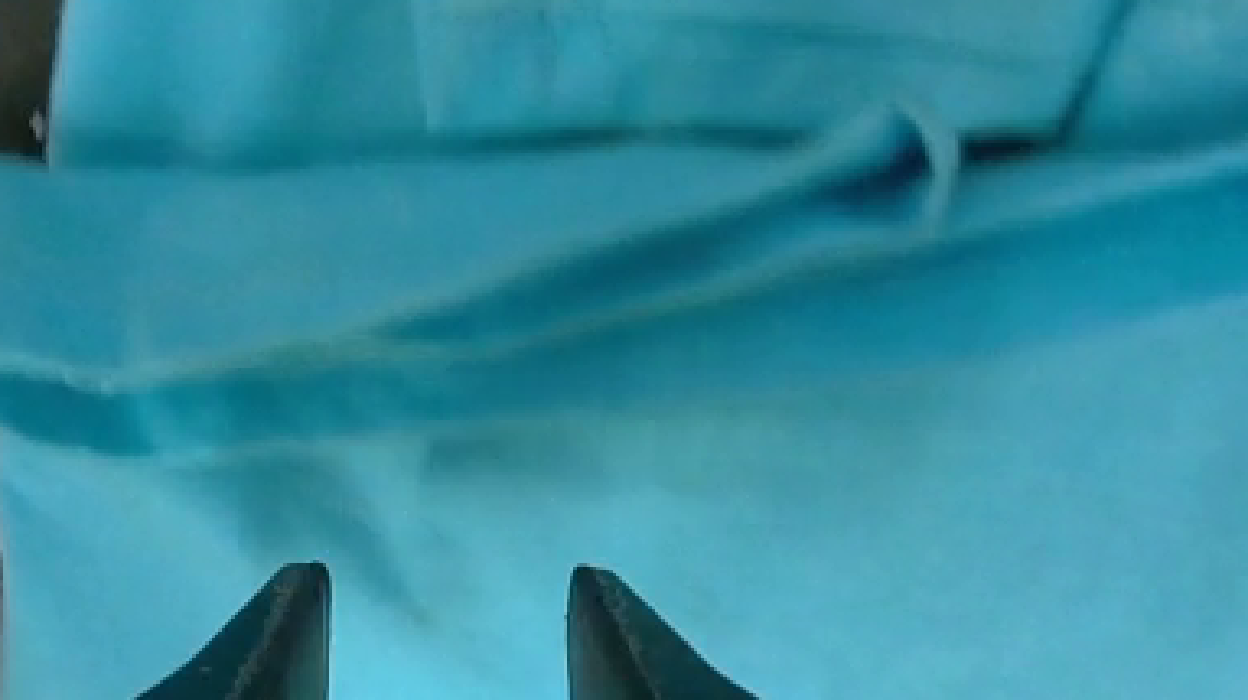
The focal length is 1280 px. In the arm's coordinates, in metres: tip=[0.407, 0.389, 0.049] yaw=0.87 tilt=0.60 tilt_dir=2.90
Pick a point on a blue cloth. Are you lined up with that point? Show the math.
Blue cloth: pixel (565, 14)
Spot straight below the gripper: (500, 518)
Gap right in the image ≈ 0.010 m
Gap up in the image ≈ 0.065 m
Image right, in the arm's axes = (cos(yaw), sin(yaw)) = (cos(0.87), sin(0.87)) = (0.645, 0.764)
Image up, in the arm's axes = (-sin(yaw), cos(yaw)) = (-0.764, 0.645)
Move = gap right × image right + gap up × image up = 0.010 × (0.645, 0.764) + 0.065 × (-0.764, 0.645) = (-0.043, 0.050) m
Goal = tip + move = (0.407, 0.389) + (-0.043, 0.050) = (0.364, 0.439) m
Length of the move = √((-0.043)² + 0.050²) = 0.066 m
Lined up (within 0.02 m)? 0.066 ≥ 0.02, so no
